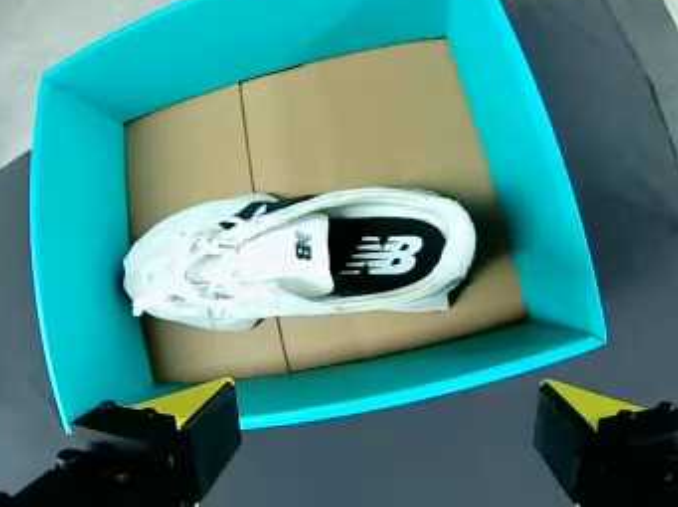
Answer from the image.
Prompt: In the wrist camera's frame, what's the left/right, up/down and forward/back translation from the white shoe at x=227, y=263 to the tongue at x=289, y=257?
Response: Right: 1.8 inches / up: 0.2 inches / back: 0.3 inches.

Prompt: Quick check: is the white shoe more than 2 inches wide?
Response: Yes.

Prompt: From the camera's view, does the white shoe sit to the right or to the left of the white logo?
Response: Left.

